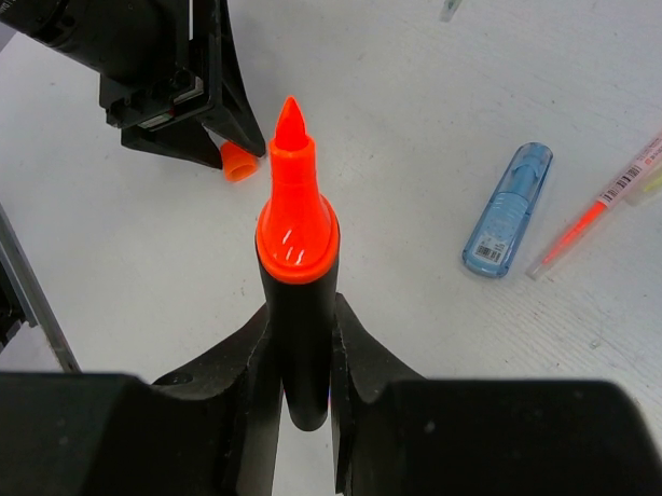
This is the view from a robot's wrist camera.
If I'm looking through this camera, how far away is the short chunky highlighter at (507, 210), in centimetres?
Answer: 24.5 cm, roughly.
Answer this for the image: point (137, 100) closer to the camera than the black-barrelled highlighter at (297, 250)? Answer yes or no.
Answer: no
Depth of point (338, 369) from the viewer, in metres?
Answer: The depth is 0.084 m.
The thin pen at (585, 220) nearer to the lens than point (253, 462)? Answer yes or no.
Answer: no
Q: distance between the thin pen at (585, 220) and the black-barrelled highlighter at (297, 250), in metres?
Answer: It's about 0.217 m.
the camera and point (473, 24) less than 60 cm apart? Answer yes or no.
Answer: yes
